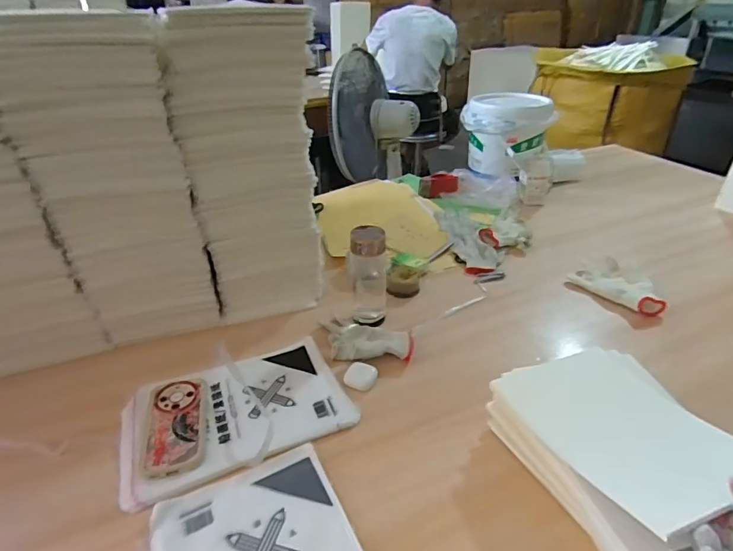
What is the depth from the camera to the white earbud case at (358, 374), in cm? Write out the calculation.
Edge pixels: (345, 371), (374, 384)
Real size parallel to the image plane ≈ 5.3 cm
Apparent size = sqrt((374 - 345)^2 + (384 - 371)^2) = 32 px
Focal length ≈ 450 px
Distance = focal length * real size / apparent size = 450 * 5.3 / 32 = 74.5 cm
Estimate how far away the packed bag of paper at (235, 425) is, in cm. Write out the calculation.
Edge pixels: (118, 502), (357, 408)
Real size parallel to the image plane ≈ 39.9 cm
Apparent size = sqrt((357 - 118)^2 + (502 - 408)^2) = 257 px
Distance = focal length * real size / apparent size = 450 * 39.9 / 257 = 69.9 cm
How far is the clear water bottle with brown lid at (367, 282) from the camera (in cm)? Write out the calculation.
Edge pixels: (364, 225), (372, 326)
Real size parallel to the image plane ≈ 19.4 cm
Apparent size = sqrt((372 - 364)^2 + (326 - 225)^2) = 101 px
Distance = focal length * real size / apparent size = 450 * 19.4 / 101 = 86.4 cm
